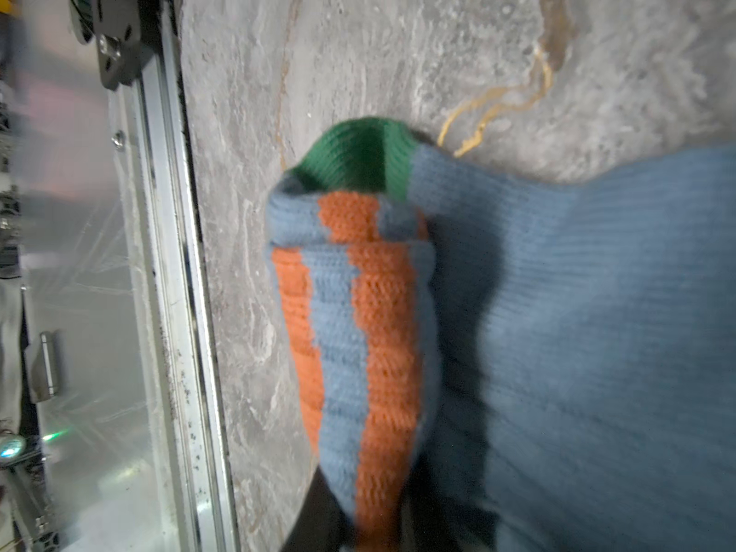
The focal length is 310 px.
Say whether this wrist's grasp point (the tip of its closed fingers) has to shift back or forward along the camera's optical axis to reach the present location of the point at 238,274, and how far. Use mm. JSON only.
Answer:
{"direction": "forward", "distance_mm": 52}

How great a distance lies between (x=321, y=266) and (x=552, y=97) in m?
0.063

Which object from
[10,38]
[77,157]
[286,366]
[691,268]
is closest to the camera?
[691,268]

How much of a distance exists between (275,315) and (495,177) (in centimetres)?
10.0

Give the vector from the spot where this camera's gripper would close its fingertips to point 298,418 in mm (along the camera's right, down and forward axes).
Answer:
(-28, 7, 34)

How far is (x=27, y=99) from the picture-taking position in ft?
1.228

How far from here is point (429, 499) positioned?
0.067 m

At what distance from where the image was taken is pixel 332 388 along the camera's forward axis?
68mm

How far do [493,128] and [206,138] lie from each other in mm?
141

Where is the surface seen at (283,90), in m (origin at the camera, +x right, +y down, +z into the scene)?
(-0.033, -0.068, 0.119)

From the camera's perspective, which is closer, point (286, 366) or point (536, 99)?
point (536, 99)

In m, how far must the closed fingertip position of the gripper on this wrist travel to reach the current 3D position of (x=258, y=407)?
0.072

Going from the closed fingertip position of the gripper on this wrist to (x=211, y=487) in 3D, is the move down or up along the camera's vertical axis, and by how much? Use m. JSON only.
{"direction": "down", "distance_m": 0.064}

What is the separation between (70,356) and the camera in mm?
337

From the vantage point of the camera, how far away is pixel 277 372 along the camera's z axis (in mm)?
136

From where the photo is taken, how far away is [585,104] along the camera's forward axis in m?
0.066

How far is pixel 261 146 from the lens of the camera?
130 mm

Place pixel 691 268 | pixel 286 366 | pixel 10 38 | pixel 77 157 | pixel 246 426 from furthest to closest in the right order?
pixel 10 38, pixel 77 157, pixel 246 426, pixel 286 366, pixel 691 268

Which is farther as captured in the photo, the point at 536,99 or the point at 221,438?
the point at 221,438

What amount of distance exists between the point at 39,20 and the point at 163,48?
303 mm

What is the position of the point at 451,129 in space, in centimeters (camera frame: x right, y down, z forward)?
(2.2, -3.7, 8.3)

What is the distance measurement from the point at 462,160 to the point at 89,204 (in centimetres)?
31.4

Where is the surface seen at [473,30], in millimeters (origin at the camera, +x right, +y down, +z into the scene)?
(27, -58, 77)

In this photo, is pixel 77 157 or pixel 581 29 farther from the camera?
pixel 77 157

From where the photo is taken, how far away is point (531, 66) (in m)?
0.071

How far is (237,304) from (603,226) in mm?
143

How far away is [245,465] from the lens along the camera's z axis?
15.7cm
